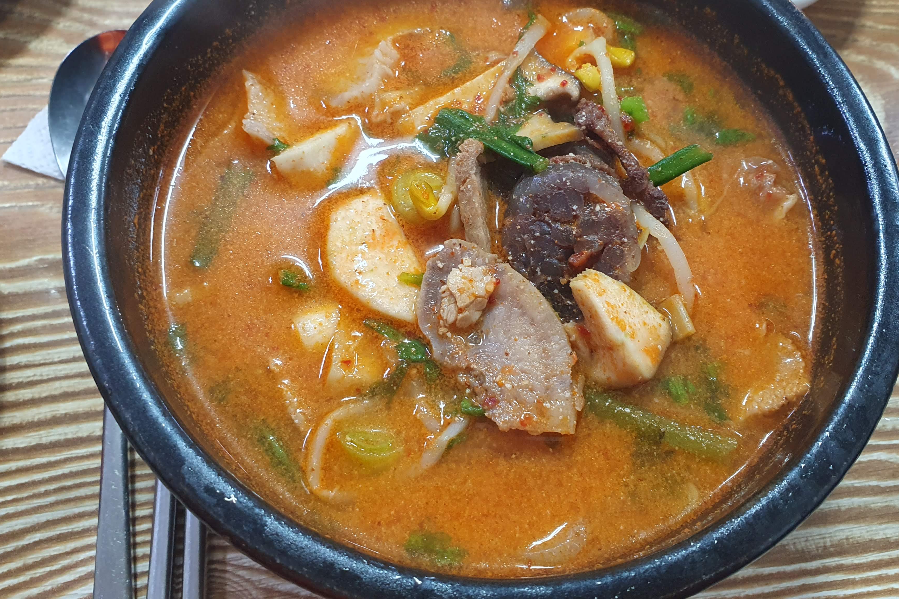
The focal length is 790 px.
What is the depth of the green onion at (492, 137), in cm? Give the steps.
Edge pixels: (433, 123), (546, 167)
True span ≈ 2.9 cm
Span in pixels = √((546 − 433)² + (167 − 123)²) = 121 px
Distance from the camera = focal length × true span ÷ span in pixels = 790 × 2.9 ÷ 121 = 18.9 cm
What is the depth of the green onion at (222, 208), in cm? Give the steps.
Edge pixels: (243, 165), (194, 265)
True span ≈ 2.6 cm
Span in pixels = √((243 − 194)² + (265 − 165)²) = 111 px
Distance from the camera = focal length × true span ÷ span in pixels = 790 × 2.6 ÷ 111 = 18.5 cm
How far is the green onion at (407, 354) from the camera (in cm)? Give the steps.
Edge pixels: (366, 319), (440, 376)
True span ≈ 2.1 cm
Span in pixels = √((440 − 366)² + (376 − 319)²) = 93 px
Distance from the camera = focal length × true span ÷ span in pixels = 790 × 2.1 ÷ 93 = 17.8 cm
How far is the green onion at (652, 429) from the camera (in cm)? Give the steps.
Edge pixels: (585, 397), (733, 450)
True span ≈ 3.4 cm
Span in pixels = √((733 − 585)² + (450 − 397)²) = 157 px
Distance from the camera = focal length × true span ÷ span in pixels = 790 × 3.4 ÷ 157 = 17.1 cm
